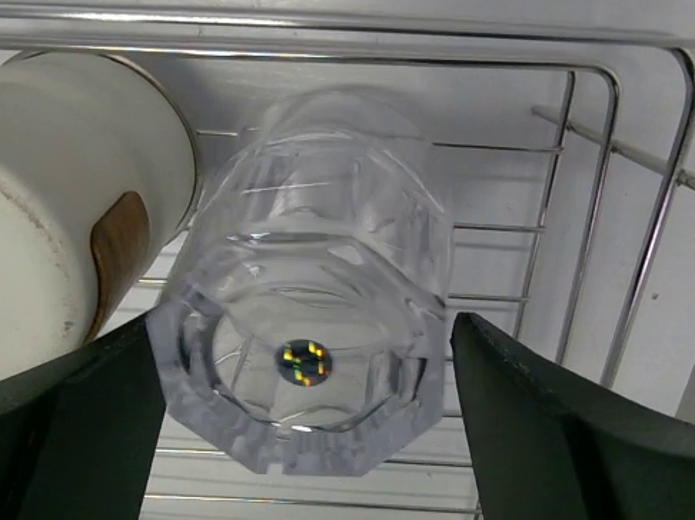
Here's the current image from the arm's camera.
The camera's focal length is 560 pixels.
For this image, determine the depth of the spot at column 353, row 406.
Somewhere near 12.3 cm.
How far back is the spot at column 665, row 312 relative to the spot at column 119, row 3, as seen by the camera?
5.0 cm behind.
Determine the distance from the spot at column 40, row 413 to the spot at column 413, row 490.
That's roughly 25.3 cm.
Depth-wise, which is further back, the spot at column 269, row 506 or the spot at column 541, row 206?
The spot at column 269, row 506, it's more distant.
